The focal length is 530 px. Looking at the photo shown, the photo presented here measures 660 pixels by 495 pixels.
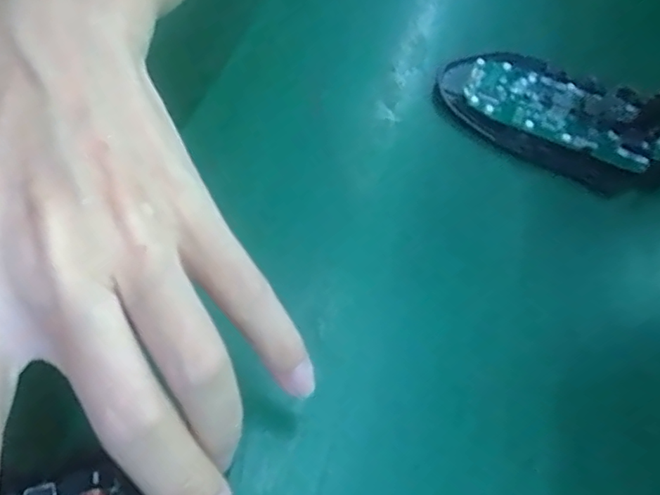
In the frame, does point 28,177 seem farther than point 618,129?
No

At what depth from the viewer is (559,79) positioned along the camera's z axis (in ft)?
0.906

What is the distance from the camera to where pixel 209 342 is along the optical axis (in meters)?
0.120

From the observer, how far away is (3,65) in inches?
4.90

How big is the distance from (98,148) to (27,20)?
40 mm

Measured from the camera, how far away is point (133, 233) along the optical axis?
0.121m

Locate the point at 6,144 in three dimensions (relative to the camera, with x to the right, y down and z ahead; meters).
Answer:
(-0.076, -0.024, 0.119)

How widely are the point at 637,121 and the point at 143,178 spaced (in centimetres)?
24.8

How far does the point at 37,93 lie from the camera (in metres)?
0.123

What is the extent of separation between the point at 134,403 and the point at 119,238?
37mm

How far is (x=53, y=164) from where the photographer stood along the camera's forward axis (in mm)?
118

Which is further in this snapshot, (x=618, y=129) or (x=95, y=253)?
(x=618, y=129)

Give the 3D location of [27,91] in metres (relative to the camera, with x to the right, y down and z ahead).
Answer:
(-0.074, -0.038, 0.123)

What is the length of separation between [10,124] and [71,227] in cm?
3.1

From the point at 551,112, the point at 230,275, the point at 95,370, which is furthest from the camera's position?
the point at 551,112

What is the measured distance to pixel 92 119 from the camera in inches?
4.95

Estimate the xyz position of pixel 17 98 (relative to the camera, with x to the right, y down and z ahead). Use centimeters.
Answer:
(-7.6, -3.6, 12.3)

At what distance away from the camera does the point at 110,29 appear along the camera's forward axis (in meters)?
0.136

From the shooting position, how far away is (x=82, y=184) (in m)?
0.118

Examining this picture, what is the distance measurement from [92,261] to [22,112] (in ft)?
0.137

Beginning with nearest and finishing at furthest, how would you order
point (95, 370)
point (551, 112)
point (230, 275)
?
point (95, 370) → point (230, 275) → point (551, 112)

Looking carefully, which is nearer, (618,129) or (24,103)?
(24,103)
